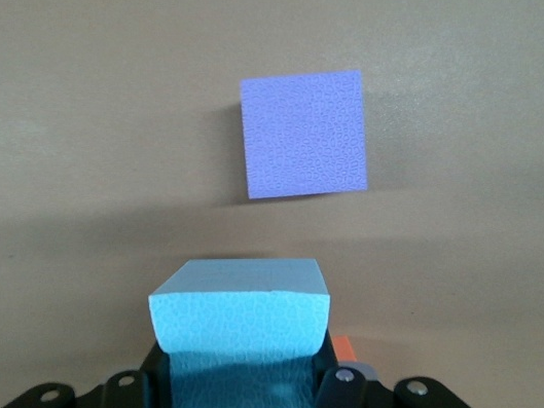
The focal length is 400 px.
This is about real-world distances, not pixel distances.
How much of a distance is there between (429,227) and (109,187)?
20.6 cm

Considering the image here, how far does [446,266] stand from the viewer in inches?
10.13

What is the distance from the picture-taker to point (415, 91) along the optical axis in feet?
0.808

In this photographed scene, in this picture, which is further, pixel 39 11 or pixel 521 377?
pixel 521 377

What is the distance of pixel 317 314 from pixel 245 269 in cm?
4.0

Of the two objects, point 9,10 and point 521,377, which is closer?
point 9,10

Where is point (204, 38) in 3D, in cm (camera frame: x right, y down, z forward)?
(-4.2, -10.2, 24.4)

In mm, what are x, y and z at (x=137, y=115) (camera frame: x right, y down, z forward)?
(-84, -55, 249)

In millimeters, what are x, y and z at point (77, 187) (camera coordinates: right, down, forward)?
(-124, -11, 253)

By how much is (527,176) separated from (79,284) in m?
0.297

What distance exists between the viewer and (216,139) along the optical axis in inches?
9.81

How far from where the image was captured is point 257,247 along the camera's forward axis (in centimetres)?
25.6

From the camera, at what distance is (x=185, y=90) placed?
0.247 meters

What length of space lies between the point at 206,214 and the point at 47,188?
10.3 centimetres

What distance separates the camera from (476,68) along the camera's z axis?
0.803ft

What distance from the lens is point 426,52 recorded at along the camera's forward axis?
244mm

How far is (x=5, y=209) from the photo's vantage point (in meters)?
0.255

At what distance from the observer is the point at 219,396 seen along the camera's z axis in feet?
0.439

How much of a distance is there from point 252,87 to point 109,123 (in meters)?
0.112

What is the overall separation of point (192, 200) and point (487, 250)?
19.3 cm
